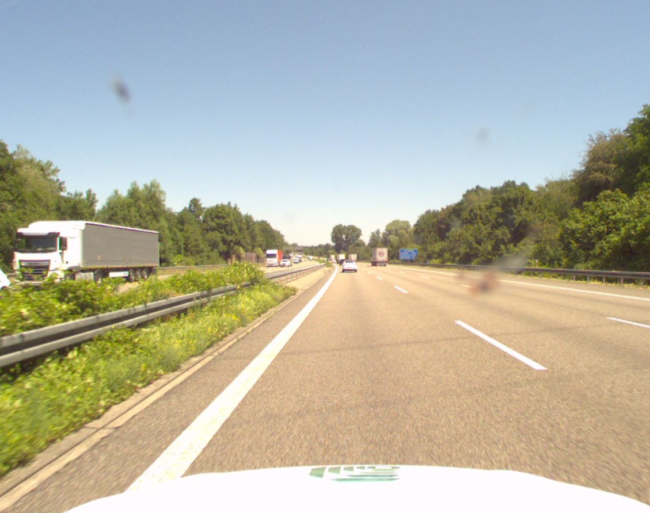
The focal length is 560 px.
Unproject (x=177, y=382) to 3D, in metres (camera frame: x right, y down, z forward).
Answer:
(-1.86, 1.58, 7.20)

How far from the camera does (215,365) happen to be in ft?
26.7

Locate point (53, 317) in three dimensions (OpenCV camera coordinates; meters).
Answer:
(-3.29, 0.73, 6.93)

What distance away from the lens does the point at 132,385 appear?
662 centimetres

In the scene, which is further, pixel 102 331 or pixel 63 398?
pixel 102 331

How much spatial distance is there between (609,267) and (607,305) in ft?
65.9

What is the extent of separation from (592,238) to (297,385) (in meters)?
38.6

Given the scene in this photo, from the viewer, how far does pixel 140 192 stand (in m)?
70.6

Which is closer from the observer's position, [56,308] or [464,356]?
[56,308]

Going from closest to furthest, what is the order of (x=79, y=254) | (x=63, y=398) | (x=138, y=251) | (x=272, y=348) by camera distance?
(x=63, y=398)
(x=272, y=348)
(x=79, y=254)
(x=138, y=251)

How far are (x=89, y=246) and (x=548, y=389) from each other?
108 feet

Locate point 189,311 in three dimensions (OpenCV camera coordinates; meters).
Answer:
(-3.04, 1.24, 12.73)

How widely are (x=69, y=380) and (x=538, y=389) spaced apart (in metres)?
5.16

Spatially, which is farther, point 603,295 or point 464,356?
point 603,295

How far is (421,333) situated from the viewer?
36.4ft

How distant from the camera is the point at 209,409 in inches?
227

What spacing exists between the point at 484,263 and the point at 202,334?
191ft

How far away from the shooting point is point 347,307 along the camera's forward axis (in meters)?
17.6

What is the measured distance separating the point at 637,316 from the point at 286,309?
9637mm

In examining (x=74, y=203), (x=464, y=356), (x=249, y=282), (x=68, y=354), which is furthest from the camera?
(x=74, y=203)

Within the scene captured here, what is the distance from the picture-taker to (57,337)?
7.00 m

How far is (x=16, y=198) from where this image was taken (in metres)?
50.6

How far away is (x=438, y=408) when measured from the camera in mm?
5604
